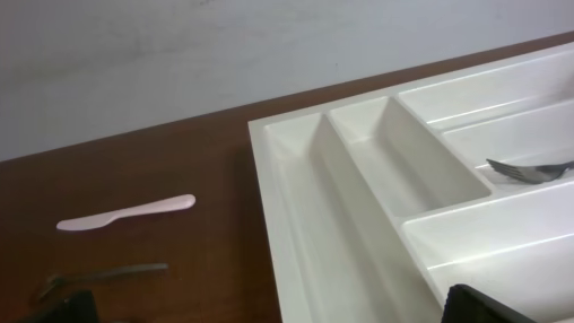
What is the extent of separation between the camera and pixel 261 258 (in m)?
0.325

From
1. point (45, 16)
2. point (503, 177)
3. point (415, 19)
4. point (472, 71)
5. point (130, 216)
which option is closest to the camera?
point (503, 177)

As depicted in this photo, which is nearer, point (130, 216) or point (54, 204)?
point (130, 216)

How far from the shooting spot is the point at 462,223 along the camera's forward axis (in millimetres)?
274

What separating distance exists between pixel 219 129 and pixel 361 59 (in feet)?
0.826

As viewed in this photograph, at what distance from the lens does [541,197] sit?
272mm

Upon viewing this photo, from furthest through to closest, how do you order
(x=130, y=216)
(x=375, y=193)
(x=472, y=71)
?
(x=472, y=71) > (x=130, y=216) > (x=375, y=193)

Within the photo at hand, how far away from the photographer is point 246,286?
0.302m

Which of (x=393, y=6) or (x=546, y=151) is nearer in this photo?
(x=546, y=151)

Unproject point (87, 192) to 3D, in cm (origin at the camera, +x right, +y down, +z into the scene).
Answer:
(-26.4, 4.1, 47.2)

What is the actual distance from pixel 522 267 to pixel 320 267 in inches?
5.97

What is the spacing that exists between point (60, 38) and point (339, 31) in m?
0.414

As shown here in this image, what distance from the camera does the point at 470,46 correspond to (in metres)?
0.610

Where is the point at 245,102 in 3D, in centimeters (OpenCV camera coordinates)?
(-6.9, -9.8, 61.0)

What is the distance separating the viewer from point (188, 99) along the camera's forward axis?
59.6cm

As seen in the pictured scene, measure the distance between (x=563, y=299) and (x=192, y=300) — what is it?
10.63 inches

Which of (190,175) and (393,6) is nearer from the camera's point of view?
(190,175)

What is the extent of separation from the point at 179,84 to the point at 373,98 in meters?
0.313

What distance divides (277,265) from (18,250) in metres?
0.332

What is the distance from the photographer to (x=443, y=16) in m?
0.582

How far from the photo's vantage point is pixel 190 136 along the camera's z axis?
1.821 ft

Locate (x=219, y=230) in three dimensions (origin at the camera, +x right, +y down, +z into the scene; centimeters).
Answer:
(-6.8, 7.0, 36.4)

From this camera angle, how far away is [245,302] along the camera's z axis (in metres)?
0.289
